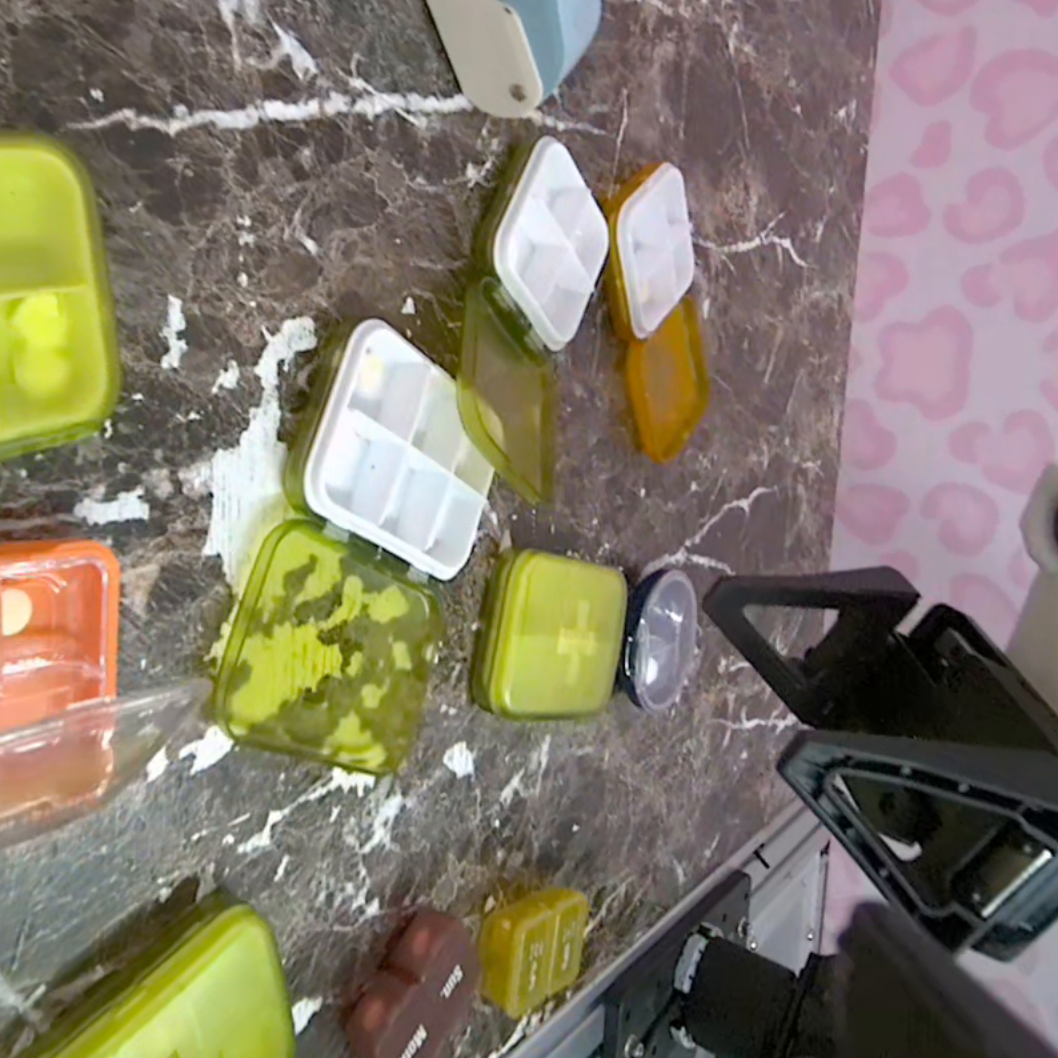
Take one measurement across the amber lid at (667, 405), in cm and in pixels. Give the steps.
Real size: about 7.1 cm
Opposite edges: (658, 328), (674, 457)
Size in the image = sqrt((674 - 658)^2 + (457 - 328)^2) = 130 px
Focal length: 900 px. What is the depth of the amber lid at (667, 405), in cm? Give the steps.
Distance = focal length * real size / size in the image = 900 * 7.1 / 130 = 49.2 cm
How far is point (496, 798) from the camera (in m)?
0.417
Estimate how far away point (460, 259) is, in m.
0.362
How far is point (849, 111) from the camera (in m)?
0.701
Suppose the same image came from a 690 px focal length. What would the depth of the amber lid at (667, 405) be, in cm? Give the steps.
Distance = focal length * real size / size in the image = 690 * 7.1 / 130 = 37.7 cm
